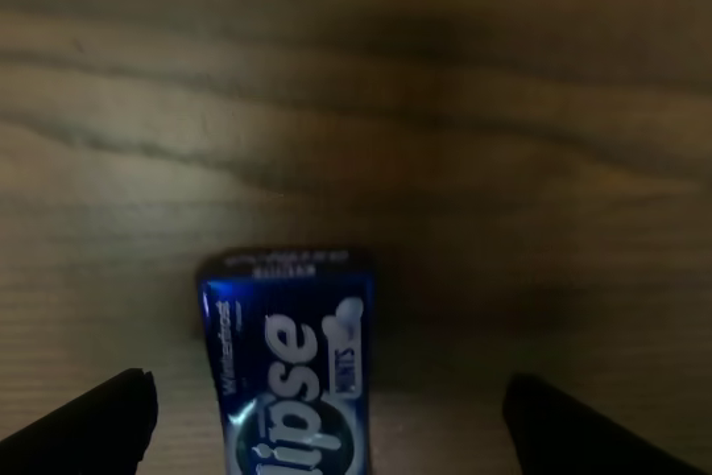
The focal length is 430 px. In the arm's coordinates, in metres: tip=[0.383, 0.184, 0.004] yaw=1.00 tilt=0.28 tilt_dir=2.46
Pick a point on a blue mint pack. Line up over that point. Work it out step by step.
Blue mint pack: at (290, 356)
Going straight down, the gripper lands at: (336, 374)
Error right in the image: about -0.010 m
Error up in the image: about 0.009 m
Image right, in the arm's axes = (cos(yaw), sin(yaw)) = (cos(1.00), sin(1.00)) = (0.540, 0.841)
Image up, in the arm's axes = (-sin(yaw), cos(yaw)) = (-0.841, 0.540)
Move = error right * image right + error up * image up = -0.010 * (0.540, 0.841) + 0.009 * (-0.841, 0.540) = (-0.013, -0.004) m
Target = tip + move = (0.383, 0.184) + (-0.013, -0.004) = (0.370, 0.180) m
Length of the move = sqrt((-0.013)^2 + (-0.004)^2) = 0.014 m
Already lined up (within 0.02 m)? 0.014 < 0.02, so yes
